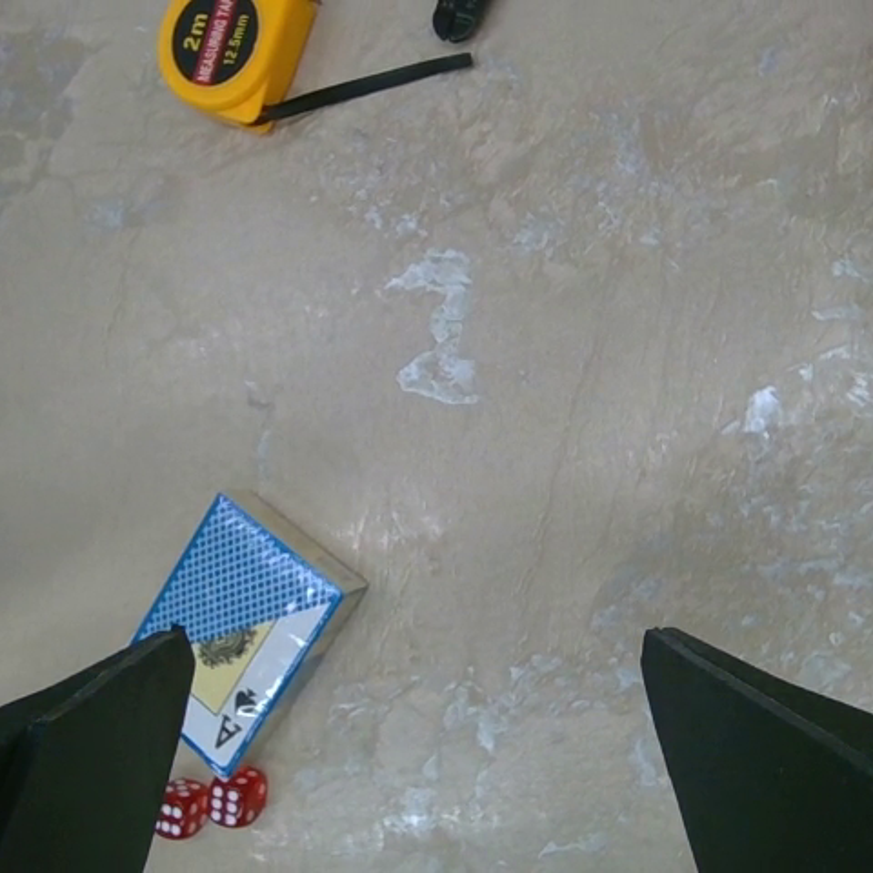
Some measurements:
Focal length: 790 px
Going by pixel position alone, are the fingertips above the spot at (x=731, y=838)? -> Yes.
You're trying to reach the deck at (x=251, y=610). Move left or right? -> Confirmed: left.
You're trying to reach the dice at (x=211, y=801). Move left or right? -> Confirmed: left.
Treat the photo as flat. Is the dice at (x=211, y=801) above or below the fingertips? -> In the photo, the dice at (x=211, y=801) is below the fingertips.
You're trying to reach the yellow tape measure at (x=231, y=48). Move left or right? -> Confirmed: left.
